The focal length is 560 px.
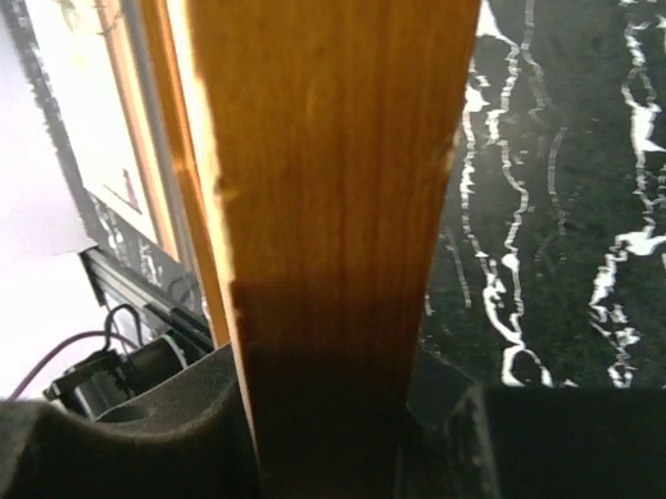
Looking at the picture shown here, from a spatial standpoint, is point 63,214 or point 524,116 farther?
point 63,214

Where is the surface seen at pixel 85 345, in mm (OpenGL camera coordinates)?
(-401, -156, -918)

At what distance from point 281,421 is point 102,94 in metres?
0.519

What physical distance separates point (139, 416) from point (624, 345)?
19.1 centimetres

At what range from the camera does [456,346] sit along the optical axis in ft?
0.928

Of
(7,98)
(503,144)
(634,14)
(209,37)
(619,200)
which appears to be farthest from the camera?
(7,98)

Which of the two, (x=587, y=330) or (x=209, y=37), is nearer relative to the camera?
(x=209, y=37)

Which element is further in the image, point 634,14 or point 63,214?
point 63,214

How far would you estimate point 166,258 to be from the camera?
579 millimetres

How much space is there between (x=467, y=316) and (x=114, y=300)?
2.368 feet

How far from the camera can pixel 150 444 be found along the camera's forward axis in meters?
0.047

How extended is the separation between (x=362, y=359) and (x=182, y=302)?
556mm

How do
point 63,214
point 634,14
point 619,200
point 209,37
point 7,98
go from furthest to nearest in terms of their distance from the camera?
1. point 63,214
2. point 7,98
3. point 619,200
4. point 634,14
5. point 209,37

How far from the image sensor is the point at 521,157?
0.208 metres

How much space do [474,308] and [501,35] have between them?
124 millimetres

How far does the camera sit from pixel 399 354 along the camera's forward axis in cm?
7.3

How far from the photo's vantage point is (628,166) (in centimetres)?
17.8

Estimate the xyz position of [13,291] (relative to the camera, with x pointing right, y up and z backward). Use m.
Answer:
(-0.468, -0.062, -0.833)

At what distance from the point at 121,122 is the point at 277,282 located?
50.1 cm

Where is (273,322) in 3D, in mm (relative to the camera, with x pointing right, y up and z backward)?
(-7, -9, -67)

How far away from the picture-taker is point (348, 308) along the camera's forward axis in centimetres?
6.6

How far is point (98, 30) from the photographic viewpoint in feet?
1.532

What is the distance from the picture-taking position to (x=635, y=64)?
0.538 ft
